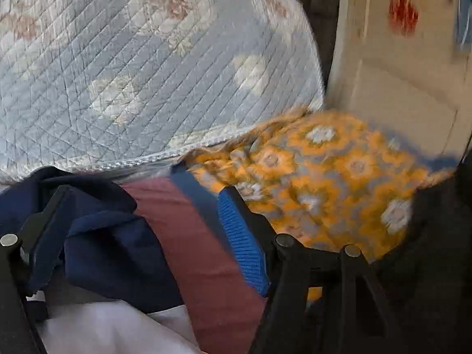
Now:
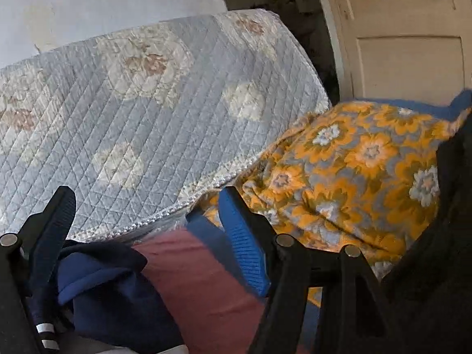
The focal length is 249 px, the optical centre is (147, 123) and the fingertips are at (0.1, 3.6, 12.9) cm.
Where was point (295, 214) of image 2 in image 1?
[281, 197]
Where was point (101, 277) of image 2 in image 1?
[102, 220]
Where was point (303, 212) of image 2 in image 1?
[287, 197]
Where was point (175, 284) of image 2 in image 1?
[163, 237]
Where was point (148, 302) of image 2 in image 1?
[147, 254]
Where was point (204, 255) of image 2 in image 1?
[189, 212]
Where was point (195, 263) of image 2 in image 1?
[180, 218]
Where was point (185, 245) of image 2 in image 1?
[170, 197]
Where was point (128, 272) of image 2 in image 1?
[132, 219]
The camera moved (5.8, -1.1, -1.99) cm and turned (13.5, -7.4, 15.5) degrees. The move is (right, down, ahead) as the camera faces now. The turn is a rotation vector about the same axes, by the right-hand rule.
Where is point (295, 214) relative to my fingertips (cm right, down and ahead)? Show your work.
In image 1: (281, 197)
Lens distortion: large, but it mostly cancels out here
Corrected for the turn = (281, 197) rotated by (-13.5, 7.4, -15.5) degrees = (368, 224)
Shift in x = 368 - 295 = 73 px
Pixels from centre = 368 - 147 = 221 px
Depth = (focal length * move right - pixels from centre * move ahead) / shift = (249 * 5.8 - 221 * (-1.99)) / 73 = (1444.2 - (-439.79)) / 73 = 1883.99 / 73 = 25.8 cm
Right of the camera: about 18.7 cm
Down from the camera: about 11.5 cm
From the fingertips = (right, down, depth) - fingertips = (18.7, 11.5, 25.8) - (0.1, 3.6, 12.9) = (18.6, 7.9, 12.9) cm
Would closing now pinch that exact spot? no
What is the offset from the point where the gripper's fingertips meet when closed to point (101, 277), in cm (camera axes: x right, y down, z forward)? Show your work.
In image 1: (102, 220)
Lens distortion: too large to triangulate
Depth: about 21.1 cm
Right of the camera: about -4.6 cm
Down from the camera: about 15.3 cm
From the fingertips = (right, down, depth) - fingertips = (-4.6, 15.3, 21.1) - (0.1, 3.6, 12.9) = (-4.7, 11.7, 8.2) cm
Would closing now pinch that exact spot? no
